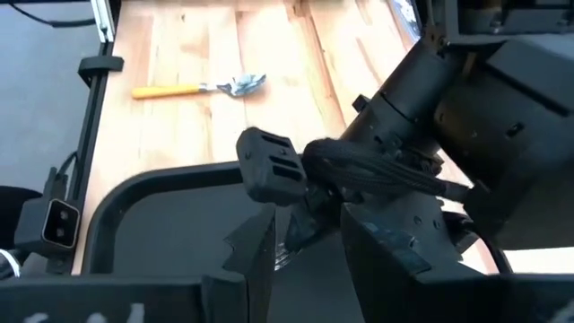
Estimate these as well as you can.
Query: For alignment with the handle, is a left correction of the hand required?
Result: yes
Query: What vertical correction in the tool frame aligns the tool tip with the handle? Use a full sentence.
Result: The TCP, moving up or down in the tool frame to center on the handle, needs to go 0.2 inches up.
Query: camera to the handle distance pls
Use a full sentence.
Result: The handle is at a depth of 16.2 inches.
